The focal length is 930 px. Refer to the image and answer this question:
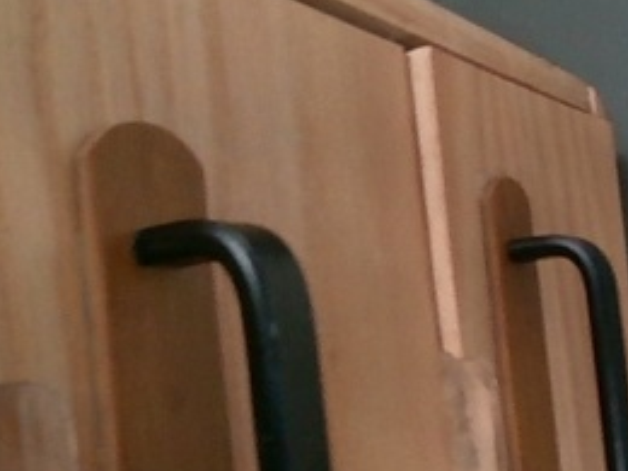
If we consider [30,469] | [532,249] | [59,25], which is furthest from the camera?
[532,249]

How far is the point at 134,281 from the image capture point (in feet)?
0.61

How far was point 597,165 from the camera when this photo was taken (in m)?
0.38

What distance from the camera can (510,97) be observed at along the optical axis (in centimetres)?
32.3

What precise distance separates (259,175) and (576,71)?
0.816 feet

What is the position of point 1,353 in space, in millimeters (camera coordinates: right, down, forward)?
(-50, 20, 164)

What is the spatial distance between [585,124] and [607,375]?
0.12 meters

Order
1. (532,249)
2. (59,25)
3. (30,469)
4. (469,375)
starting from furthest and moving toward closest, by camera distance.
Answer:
1. (532,249)
2. (469,375)
3. (59,25)
4. (30,469)

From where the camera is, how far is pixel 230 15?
8.87 inches

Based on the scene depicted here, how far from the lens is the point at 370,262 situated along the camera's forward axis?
24.8cm

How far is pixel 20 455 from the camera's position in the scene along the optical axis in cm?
16.2

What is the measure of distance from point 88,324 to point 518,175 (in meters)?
0.18

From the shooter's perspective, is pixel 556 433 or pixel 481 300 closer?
pixel 481 300

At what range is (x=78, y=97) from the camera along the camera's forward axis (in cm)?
18.7

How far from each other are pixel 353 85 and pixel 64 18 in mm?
90

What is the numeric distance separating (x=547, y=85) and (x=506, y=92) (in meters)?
0.05

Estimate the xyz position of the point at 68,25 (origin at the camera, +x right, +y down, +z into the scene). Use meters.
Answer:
(-0.045, -0.039, 0.189)

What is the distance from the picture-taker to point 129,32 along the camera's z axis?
0.20 meters

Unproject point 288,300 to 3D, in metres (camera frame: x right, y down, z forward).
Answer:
(-0.004, 0.012, 0.172)

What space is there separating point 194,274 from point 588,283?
0.505 ft

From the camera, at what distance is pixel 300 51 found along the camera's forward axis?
0.24 metres

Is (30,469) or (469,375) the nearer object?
(30,469)

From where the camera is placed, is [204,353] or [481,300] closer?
[204,353]
